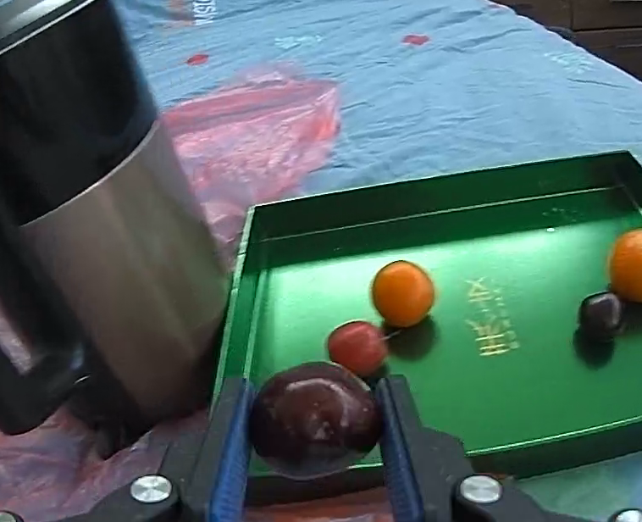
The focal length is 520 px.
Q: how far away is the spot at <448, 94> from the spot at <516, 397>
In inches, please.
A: Approx. 14.9in
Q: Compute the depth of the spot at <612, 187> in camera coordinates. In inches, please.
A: Approx. 14.3in
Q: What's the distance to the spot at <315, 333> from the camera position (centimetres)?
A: Approx. 32.2cm
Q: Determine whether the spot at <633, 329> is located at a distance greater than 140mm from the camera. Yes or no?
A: Yes
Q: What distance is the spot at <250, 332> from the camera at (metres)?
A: Approx. 0.327m
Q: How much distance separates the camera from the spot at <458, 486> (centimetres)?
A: Approx. 7.9cm
